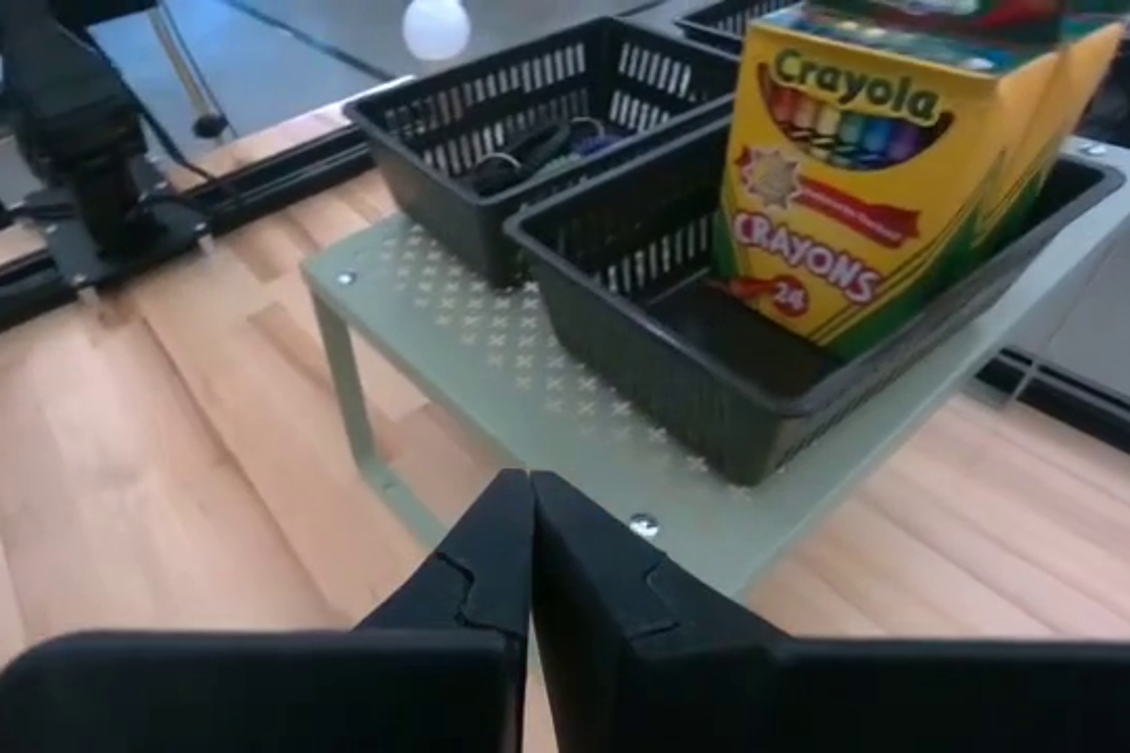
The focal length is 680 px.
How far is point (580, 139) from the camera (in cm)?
33.7
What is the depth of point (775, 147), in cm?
21.3
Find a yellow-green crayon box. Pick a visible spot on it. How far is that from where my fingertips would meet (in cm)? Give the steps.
Where the fingertips would meet: pixel (539, 497), depth ≈ 10.9 cm
Yellow-green crayon box: pixel (882, 111), depth ≈ 18.2 cm
Ahead = object depth - fingertip depth = 18.2 - 10.9 = 7.3 cm
Right of the fingertips ≈ 10.0 cm
Down from the fingertips ≈ -9.1 cm
Total distance = sqrt(ahead^2 + right^2 + down^2) = sqrt(7.3^2 + 10.0^2 + (-9.1)^2) = 15.4 cm
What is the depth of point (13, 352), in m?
0.537
